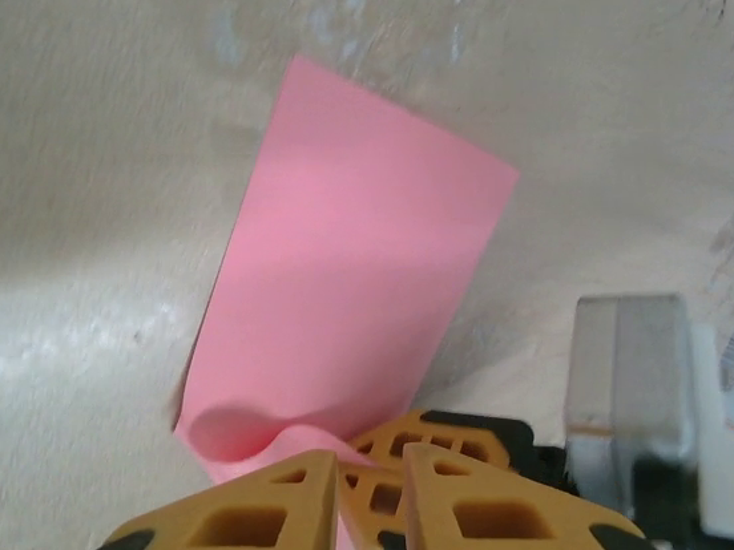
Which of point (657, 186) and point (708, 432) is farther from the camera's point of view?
point (657, 186)

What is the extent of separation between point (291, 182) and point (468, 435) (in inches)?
3.98

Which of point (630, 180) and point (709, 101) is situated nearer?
point (630, 180)

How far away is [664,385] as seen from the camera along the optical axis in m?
0.103

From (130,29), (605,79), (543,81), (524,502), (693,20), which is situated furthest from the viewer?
(693,20)

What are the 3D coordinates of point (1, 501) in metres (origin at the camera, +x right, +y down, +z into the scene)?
(-0.083, 0.052, 0.116)

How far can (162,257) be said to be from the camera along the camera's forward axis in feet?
0.385

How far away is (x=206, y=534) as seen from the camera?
6.7 centimetres

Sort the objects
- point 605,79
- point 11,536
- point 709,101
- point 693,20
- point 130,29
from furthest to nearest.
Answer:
point 709,101 > point 693,20 > point 605,79 > point 11,536 > point 130,29

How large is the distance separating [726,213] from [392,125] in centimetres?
35.1

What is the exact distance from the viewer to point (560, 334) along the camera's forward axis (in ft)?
0.911

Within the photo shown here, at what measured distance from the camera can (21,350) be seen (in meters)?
0.106

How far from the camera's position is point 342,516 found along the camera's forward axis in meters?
0.170

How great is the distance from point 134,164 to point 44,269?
0.028 m

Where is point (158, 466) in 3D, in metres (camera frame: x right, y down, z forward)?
(-0.057, 0.053, 0.141)

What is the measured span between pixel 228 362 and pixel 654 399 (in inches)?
4.05

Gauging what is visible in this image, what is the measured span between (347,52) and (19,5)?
6.9 cm

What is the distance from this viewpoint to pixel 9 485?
11.5 centimetres

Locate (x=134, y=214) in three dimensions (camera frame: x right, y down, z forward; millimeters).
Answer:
(-49, -13, 109)

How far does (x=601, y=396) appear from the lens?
10.8cm

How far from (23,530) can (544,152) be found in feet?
0.659

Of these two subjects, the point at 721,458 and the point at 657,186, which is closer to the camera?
the point at 721,458

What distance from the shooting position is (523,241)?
0.706 ft
